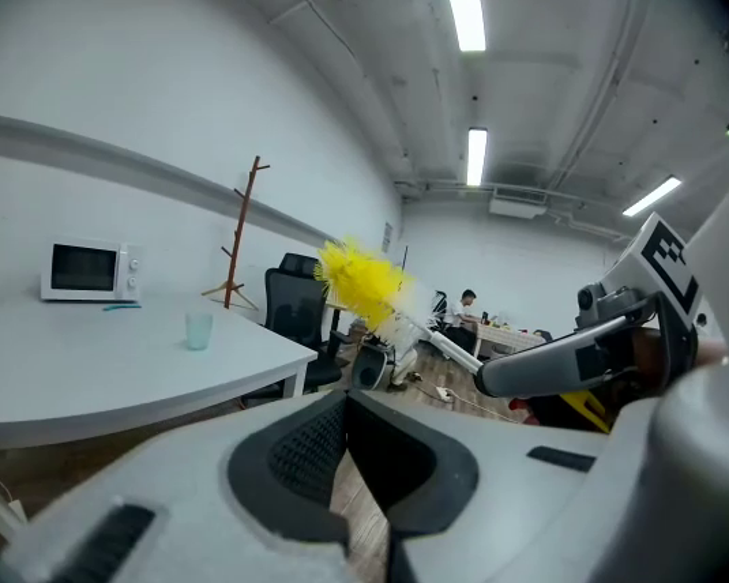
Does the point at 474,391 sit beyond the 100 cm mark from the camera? yes
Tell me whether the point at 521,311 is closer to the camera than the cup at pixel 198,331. no
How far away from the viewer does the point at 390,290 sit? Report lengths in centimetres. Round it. 16 cm
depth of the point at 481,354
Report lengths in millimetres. 3027 mm
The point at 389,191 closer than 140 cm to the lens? no
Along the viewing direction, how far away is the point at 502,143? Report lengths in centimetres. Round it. 216 cm
